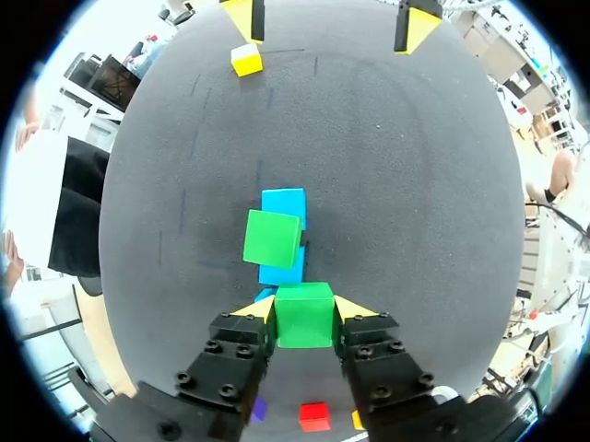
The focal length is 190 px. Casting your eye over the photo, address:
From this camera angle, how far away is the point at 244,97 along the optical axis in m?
0.176

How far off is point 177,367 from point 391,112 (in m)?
0.412

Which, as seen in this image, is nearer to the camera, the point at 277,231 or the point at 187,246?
the point at 277,231

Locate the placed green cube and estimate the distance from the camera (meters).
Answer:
[272,238], 0.109 meters

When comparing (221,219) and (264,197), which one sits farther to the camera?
(221,219)

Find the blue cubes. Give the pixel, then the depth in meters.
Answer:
[283,207], 0.139 meters

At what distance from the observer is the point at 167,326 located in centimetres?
17.1

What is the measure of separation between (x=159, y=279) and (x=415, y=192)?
29.1 cm

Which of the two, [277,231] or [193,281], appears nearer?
[277,231]

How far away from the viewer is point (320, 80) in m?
0.171

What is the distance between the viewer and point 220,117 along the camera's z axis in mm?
176

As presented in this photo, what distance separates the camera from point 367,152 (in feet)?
0.542

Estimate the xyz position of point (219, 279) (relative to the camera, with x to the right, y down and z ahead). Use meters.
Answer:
(-0.081, 0.052, 0.169)

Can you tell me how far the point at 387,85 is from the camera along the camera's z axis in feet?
0.546

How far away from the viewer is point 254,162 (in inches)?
6.75

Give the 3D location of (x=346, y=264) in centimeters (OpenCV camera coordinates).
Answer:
(3.6, 3.4, 16.3)

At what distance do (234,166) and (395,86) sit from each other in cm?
20.4

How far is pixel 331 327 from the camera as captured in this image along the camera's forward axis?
9.5 centimetres

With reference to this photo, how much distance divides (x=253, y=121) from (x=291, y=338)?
0.631 feet
